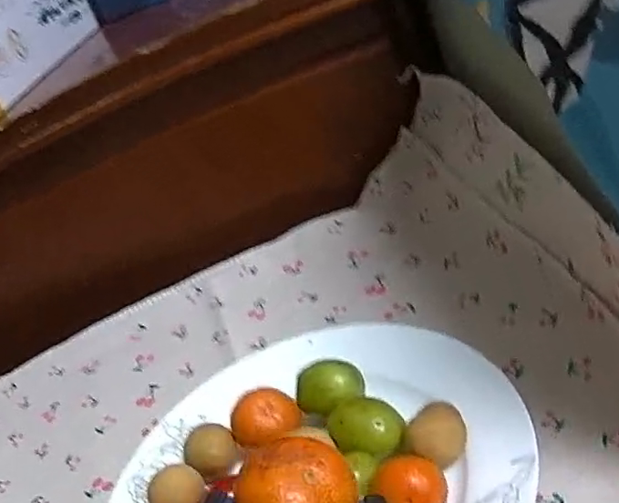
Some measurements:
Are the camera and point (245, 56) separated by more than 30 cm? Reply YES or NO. YES
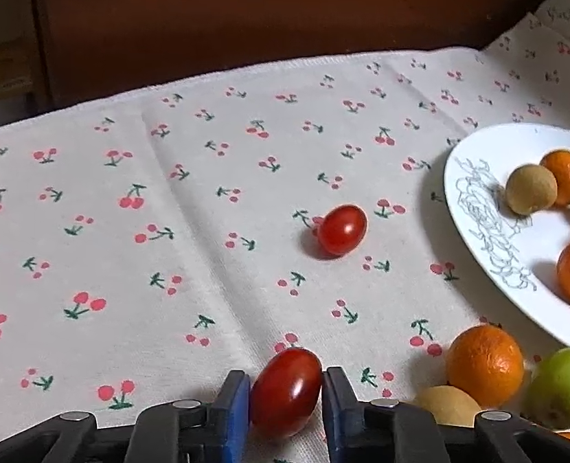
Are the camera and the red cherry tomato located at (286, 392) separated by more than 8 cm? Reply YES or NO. YES
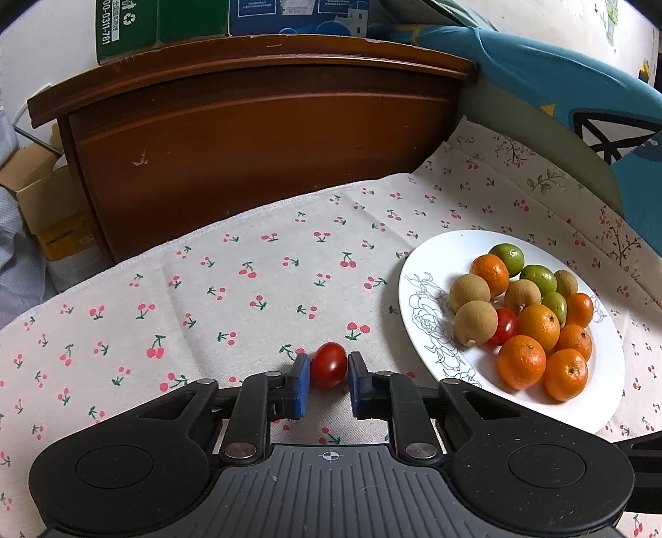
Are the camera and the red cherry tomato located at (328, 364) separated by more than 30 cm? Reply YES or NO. NO
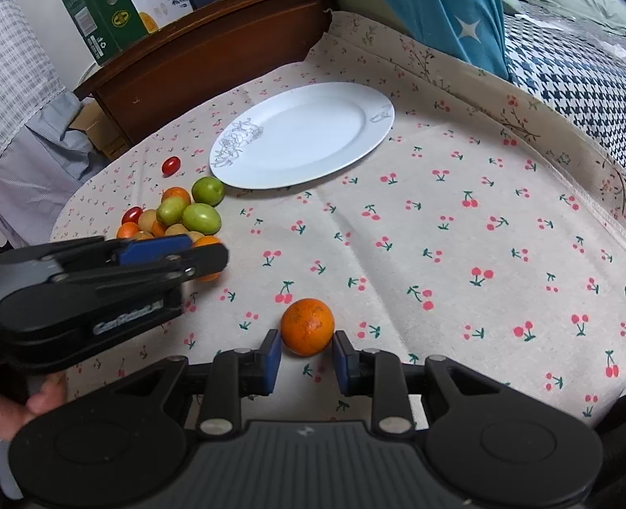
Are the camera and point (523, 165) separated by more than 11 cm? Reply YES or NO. YES
